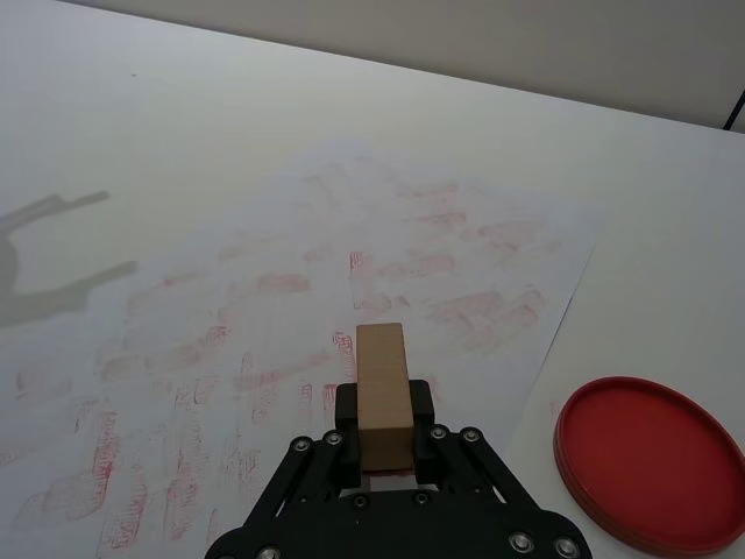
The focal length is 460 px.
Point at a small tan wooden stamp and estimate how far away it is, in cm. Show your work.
Pixel: (381, 366)
Edge pixels: (382, 324), (386, 471)
Apparent size = √((386 − 382)² + (471 − 324)²) = 147 px
Real size ≈ 5.3 cm
Depth = focal length × real size ÷ apparent size = 460 × 5.3 ÷ 147 = 16.6 cm
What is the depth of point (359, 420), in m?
0.155
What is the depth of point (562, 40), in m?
0.371
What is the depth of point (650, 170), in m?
0.312
